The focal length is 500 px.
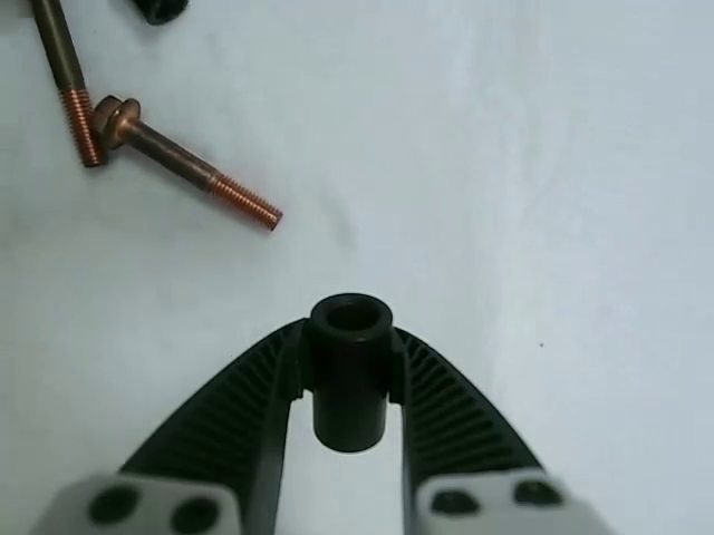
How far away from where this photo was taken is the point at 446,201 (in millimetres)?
196

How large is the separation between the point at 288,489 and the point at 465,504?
0.541ft

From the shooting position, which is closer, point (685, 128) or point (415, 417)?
point (415, 417)

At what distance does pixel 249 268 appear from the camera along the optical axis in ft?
0.664

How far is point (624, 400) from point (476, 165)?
116 millimetres

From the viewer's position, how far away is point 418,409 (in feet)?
0.330

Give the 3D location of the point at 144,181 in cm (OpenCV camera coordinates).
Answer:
(-8.7, -3.4, 19.7)

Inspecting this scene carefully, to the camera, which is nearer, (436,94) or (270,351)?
(270,351)

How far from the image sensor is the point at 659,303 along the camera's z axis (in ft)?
0.665

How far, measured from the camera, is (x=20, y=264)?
0.666 feet

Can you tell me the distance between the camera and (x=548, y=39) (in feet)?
0.605

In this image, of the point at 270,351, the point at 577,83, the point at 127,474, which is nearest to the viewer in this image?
the point at 127,474

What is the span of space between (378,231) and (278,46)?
0.256 feet

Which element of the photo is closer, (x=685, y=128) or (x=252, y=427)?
(x=252, y=427)

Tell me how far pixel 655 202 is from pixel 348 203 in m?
0.119

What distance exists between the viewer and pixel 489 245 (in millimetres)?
199

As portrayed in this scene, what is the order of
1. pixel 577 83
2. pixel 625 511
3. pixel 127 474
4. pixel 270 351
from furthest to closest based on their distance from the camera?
pixel 625 511
pixel 577 83
pixel 270 351
pixel 127 474

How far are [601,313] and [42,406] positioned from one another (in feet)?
0.774

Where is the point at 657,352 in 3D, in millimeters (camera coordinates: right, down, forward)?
(119, 35, 206)

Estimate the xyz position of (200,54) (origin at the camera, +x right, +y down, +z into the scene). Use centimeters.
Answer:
(-6.2, -8.0, 18.8)

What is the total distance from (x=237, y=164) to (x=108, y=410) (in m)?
0.118

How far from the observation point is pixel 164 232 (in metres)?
0.200

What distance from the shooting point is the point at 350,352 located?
4.84 inches
